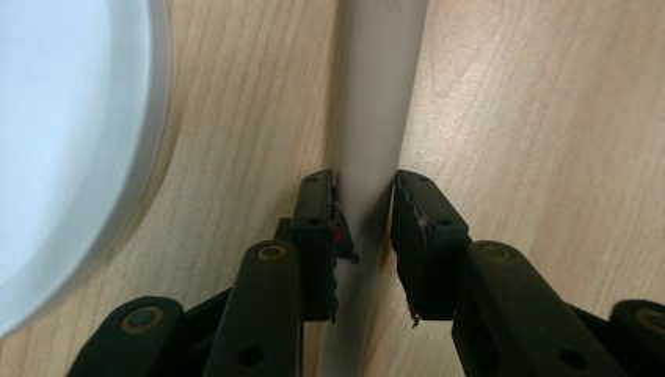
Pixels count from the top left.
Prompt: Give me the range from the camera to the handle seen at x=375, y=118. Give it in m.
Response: around 0.085 meters

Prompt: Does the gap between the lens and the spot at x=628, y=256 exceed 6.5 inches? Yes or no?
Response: no

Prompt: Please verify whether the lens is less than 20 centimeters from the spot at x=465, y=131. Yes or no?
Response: yes

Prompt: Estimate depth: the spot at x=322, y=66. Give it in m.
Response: around 0.113 meters

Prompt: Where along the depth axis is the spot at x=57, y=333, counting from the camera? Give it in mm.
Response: around 116 millimeters

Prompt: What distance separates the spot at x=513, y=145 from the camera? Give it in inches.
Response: around 4.6 inches

